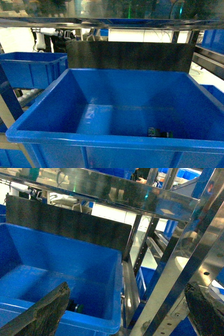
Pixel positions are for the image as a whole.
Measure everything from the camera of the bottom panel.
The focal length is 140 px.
Determine the axial distance between the fingertips and the green button at 75,307. Give it in centimetres. Number only.

21.1

Where is the green button at 75,307 left-right relative to the gripper fingers, and how far (centimetres)?

13.1 left

Camera frame question: should the TCP go up or down to point at the green button at 75,307?

down

